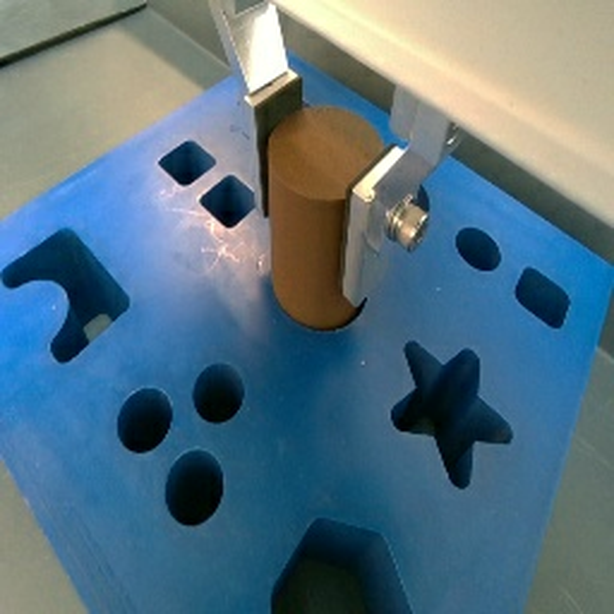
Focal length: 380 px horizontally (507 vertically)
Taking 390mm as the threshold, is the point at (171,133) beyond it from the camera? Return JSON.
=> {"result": false}
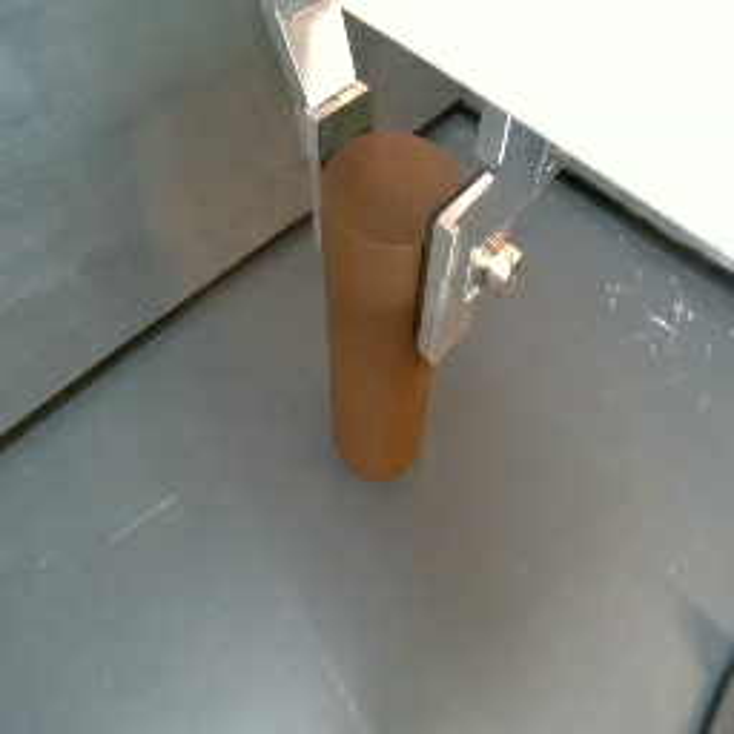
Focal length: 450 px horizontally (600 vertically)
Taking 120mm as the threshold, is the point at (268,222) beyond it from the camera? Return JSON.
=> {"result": true}
